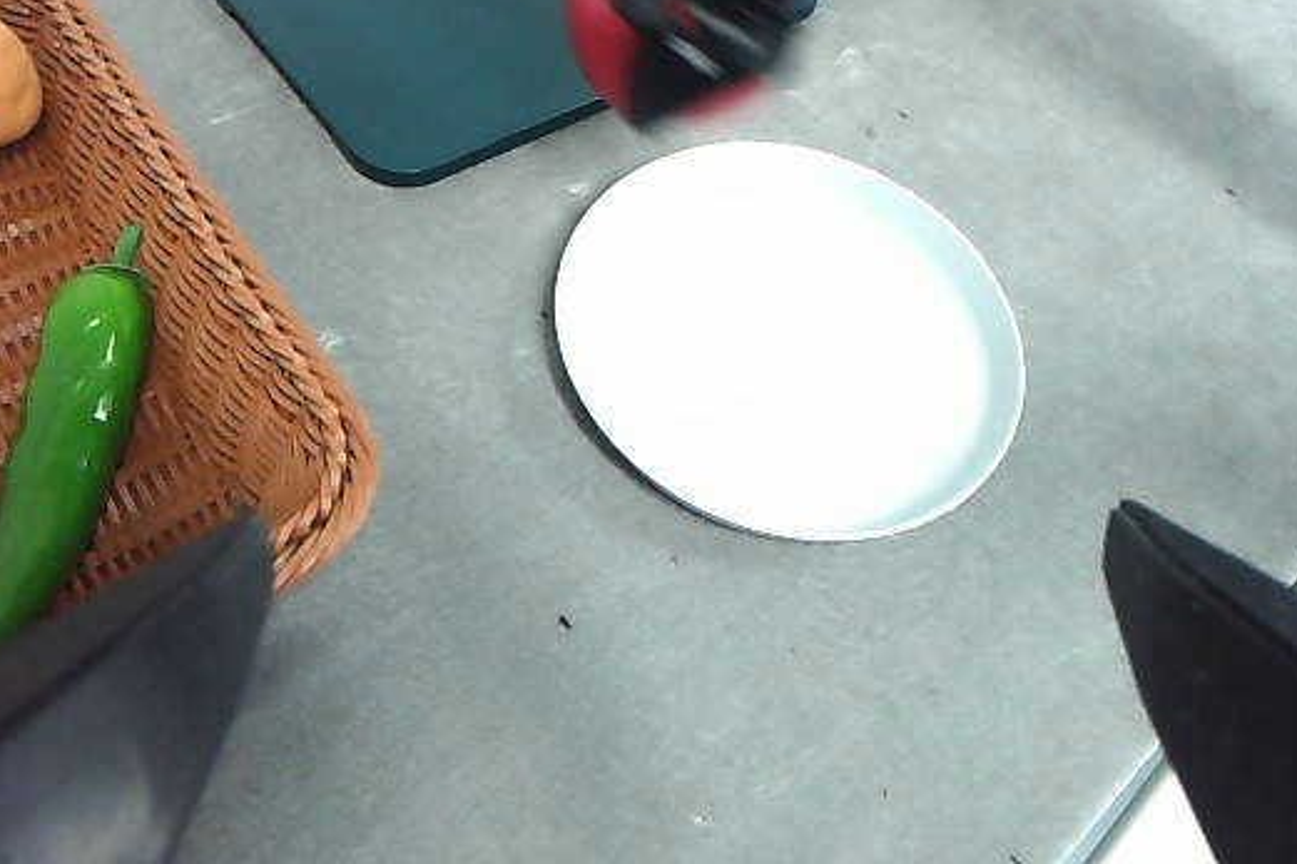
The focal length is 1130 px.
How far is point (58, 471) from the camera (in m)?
0.333
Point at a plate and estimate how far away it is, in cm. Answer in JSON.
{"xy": [787, 344], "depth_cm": 45.3}
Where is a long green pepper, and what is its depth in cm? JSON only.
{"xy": [60, 444], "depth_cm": 33.7}
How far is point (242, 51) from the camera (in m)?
0.503
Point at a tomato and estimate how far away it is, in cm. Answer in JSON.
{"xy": [598, 8], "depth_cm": 41.4}
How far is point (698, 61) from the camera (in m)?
0.399
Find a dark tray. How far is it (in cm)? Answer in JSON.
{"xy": [439, 18], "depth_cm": 53.3}
